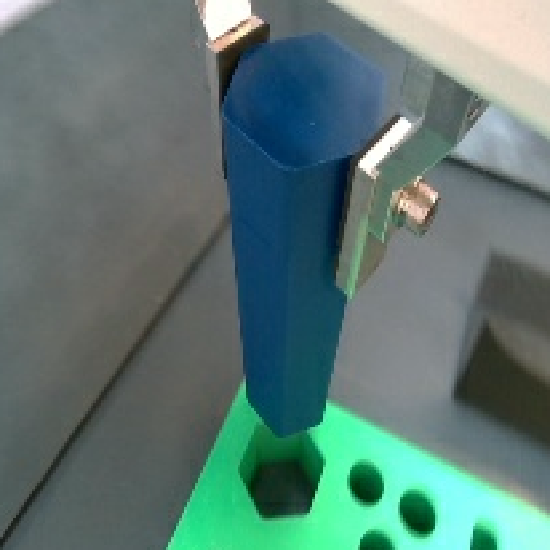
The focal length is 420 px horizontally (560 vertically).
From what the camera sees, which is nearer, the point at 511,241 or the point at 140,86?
the point at 140,86

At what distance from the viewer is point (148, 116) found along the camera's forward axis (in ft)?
1.30

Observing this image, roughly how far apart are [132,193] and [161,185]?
32 mm

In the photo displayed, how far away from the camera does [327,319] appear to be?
174 mm

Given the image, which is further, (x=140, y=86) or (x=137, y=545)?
(x=140, y=86)

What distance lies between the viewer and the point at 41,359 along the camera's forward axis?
1.000 feet

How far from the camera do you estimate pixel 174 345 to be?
36.4 centimetres

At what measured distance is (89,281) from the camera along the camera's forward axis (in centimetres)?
33.8

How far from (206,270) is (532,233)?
0.33m

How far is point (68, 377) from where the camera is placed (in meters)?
0.32

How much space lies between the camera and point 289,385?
19.2 cm

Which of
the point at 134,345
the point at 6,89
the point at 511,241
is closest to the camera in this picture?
the point at 6,89

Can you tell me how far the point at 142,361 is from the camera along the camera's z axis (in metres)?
0.35

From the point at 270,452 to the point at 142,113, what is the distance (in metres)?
0.26

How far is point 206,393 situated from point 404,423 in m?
0.16

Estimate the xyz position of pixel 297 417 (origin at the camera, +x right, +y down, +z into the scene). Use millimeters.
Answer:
(12, 56, 218)

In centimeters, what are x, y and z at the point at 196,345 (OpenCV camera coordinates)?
(-6.9, 4.6, 36.3)

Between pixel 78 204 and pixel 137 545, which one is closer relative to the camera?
pixel 137 545

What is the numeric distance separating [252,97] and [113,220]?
0.858 ft

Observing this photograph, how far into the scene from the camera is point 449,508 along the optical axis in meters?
0.24

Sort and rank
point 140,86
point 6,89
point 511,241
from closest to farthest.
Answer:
1. point 6,89
2. point 140,86
3. point 511,241

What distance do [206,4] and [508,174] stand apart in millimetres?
437

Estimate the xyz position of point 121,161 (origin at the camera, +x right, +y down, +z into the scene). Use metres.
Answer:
(-0.137, -0.076, 0.371)
